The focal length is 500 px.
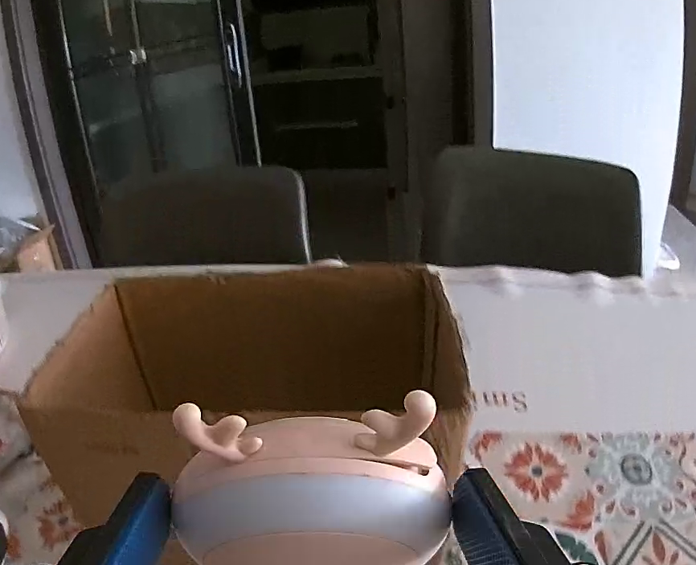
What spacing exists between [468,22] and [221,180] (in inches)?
36.59

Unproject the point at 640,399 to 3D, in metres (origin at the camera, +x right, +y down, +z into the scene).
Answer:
(0.283, 0.101, 0.407)

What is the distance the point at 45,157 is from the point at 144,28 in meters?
0.591

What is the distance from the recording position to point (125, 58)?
1.439m

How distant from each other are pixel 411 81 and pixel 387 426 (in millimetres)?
1583

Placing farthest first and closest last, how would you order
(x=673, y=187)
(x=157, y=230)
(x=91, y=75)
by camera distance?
(x=673, y=187), (x=91, y=75), (x=157, y=230)

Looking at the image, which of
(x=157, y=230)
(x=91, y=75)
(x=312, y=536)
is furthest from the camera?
(x=91, y=75)

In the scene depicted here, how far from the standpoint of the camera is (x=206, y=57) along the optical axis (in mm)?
1417

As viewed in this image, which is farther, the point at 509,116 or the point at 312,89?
the point at 312,89

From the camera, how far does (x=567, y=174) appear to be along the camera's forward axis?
0.752m

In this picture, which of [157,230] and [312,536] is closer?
[312,536]

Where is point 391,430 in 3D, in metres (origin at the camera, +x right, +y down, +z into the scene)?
(0.009, 0.030, 0.098)

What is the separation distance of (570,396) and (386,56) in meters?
1.374

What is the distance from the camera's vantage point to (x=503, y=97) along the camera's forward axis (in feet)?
4.182

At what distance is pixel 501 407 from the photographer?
414 mm

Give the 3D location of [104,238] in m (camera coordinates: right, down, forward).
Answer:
(-0.411, -0.085, 0.770)

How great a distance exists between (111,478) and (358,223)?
2.387 meters

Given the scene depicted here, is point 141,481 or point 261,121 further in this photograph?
point 261,121

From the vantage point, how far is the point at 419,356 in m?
0.353

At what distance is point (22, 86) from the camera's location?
138.1cm

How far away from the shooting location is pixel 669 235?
2578 millimetres

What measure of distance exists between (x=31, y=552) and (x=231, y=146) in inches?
56.75

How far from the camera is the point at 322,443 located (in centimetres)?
9.9
